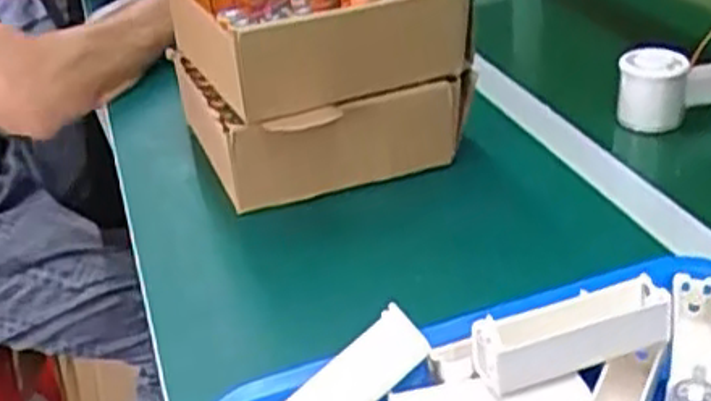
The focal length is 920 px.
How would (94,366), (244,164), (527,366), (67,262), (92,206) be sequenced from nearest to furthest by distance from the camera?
(527,366), (244,164), (67,262), (94,366), (92,206)

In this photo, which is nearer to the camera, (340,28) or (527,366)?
(527,366)

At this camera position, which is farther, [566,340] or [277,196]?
[277,196]

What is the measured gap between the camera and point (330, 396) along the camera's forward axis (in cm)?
45.8

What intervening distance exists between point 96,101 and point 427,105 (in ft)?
1.192

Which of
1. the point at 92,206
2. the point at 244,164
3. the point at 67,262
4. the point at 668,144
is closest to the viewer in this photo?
the point at 244,164

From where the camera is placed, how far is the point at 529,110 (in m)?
0.782

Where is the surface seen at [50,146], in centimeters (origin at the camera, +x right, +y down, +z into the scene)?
(-40.0, -7.1, 119.8)

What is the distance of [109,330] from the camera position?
3.550 ft

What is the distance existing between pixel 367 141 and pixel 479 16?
4.064 feet

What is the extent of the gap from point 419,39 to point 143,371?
0.610 metres

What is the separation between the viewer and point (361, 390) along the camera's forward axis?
46.7 cm

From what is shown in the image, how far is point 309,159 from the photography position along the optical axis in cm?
72.3

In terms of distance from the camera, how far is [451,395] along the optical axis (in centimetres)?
48.2

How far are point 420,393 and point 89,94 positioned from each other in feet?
1.845

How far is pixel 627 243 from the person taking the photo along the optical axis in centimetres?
75.5

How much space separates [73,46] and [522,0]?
1244 millimetres

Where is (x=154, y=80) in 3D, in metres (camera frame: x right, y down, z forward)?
(-0.212, -0.127, 0.961)

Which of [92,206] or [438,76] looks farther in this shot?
[92,206]

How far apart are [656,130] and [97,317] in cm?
65.0

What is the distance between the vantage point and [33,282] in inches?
41.44

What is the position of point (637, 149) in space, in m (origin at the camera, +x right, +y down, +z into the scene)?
(0.268, -0.049, 0.883)

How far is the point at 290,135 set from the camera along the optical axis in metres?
0.698
